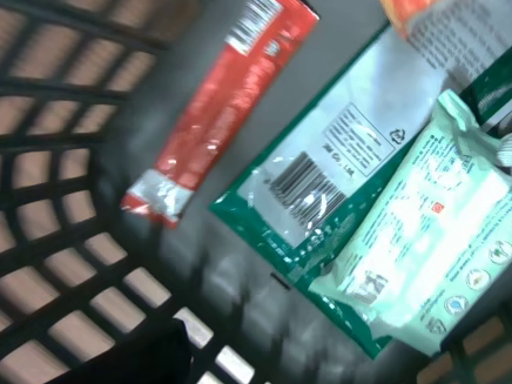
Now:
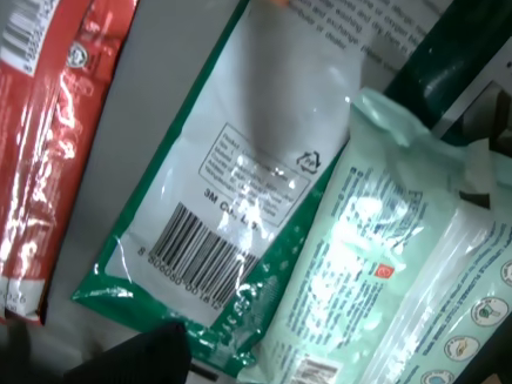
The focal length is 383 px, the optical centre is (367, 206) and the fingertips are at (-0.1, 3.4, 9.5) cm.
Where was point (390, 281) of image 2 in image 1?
[439, 216]
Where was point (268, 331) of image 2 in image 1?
[343, 250]
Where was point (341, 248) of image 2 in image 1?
[413, 186]
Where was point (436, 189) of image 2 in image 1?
[480, 157]
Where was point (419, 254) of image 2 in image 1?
[463, 198]
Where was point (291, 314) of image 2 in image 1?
[368, 232]
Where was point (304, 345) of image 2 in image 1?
[371, 257]
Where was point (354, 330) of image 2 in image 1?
[407, 250]
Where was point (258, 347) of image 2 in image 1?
[331, 264]
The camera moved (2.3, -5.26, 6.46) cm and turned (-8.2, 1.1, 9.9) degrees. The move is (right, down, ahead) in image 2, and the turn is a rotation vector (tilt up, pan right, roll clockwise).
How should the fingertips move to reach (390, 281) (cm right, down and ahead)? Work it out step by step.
In image 1: (439, 216)
Lens distortion: small
Without the rotation = (439, 216) rotated by (8.2, -1.1, -9.9) degrees = (428, 149)
Parallax in y = 149 - 281 = -132 px
Pixels from centre = 149 - 206 = -57 px
Depth = (focal length * move down - pixels from centre * move ahead) / parallax = (383 * (-5.26) - (-57) * 6.46) / (-132) = (-2014.58 - (-368.22)) / (-132) = -1646.36 / (-132) = 12.5 cm
Right of the camera = (x - centre x) * depth / focal length = (390 - 367) * 12.5 / 383 = 0.8 cm
Down from the camera = (y - centre y) * depth / focal length = (281 - 206) * 12.5 / 383 = 2.4 cm
From the fingertips = (right, down, depth) - fingertips = (0.8, 2.4, 12.5) - (-0.1, 3.4, 9.5) = (0.9, -1.0, 3.0) cm
Between the fingers? no
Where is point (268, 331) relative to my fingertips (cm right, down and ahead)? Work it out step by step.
In image 1: (343, 250)
Lens distortion: small
Without the rotation = (343, 250) rotated by (8.2, -1.1, -9.9) degrees = (339, 199)
Parallax in y = 199 - 331 = -132 px
Pixels from centre = 199 - 206 = -7 px
Depth = (focal length * move down - pixels from centre * move ahead) / parallax = (383 * (-5.26) - (-7) * 6.46) / (-132) = (-2014.58 - (-45.22)) / (-132) = -1969.36 / (-132) = 14.9 cm
Right of the camera = (x - centre x) * depth / focal length = (268 - 367) * 14.9 / 383 = -3.9 cm
Down from the camera = (y - centre y) * depth / focal length = (331 - 206) * 14.9 / 383 = 4.9 cm
From the fingertips = (right, down, depth) - fingertips = (-3.9, 4.9, 14.9) - (-0.1, 3.4, 9.5) = (-3.8, 1.5, 5.4) cm
Between the fingers? no
